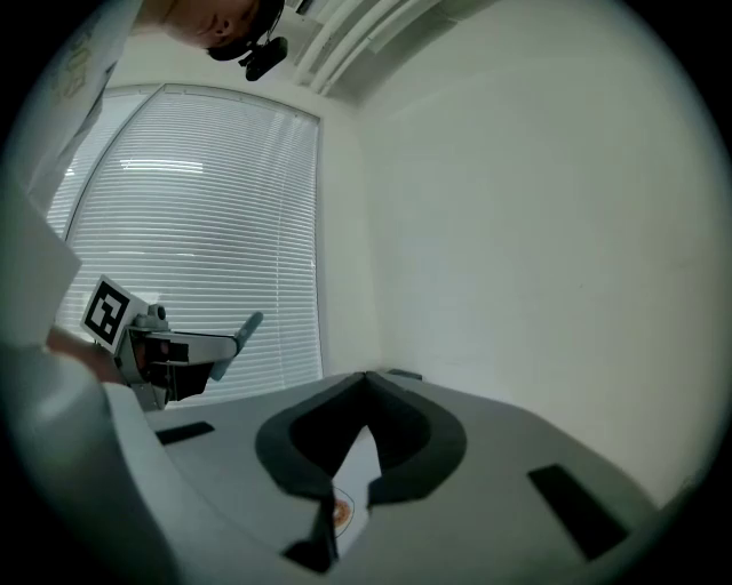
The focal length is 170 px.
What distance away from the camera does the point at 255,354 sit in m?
0.54

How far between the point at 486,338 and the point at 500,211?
382 mm

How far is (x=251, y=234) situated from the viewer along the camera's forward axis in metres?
0.59

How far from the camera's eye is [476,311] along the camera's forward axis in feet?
1.57

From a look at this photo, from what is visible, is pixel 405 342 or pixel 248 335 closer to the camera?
pixel 248 335

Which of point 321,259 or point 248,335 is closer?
point 248,335

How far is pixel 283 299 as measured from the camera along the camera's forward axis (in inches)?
24.90

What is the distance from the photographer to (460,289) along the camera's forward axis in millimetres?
524

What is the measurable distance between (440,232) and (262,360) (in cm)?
79.7

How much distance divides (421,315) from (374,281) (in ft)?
1.04

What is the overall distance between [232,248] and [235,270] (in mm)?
86

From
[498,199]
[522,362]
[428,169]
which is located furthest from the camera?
[428,169]

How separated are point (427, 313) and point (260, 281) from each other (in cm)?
63.9

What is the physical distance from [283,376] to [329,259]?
0.52m

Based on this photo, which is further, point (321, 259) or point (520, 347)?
point (321, 259)

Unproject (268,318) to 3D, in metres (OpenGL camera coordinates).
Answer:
(-0.366, -0.104, -0.589)

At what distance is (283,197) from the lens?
2.243 feet

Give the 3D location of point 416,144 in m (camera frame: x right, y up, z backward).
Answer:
(0.232, 0.676, -0.644)

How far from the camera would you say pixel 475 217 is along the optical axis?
0.48 metres

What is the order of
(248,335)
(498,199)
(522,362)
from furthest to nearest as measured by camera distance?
(498,199) → (522,362) → (248,335)

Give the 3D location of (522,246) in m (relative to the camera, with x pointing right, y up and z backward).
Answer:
(0.424, 0.121, -0.371)

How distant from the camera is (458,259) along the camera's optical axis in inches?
20.84

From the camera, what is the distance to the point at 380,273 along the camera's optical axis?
83.6 cm
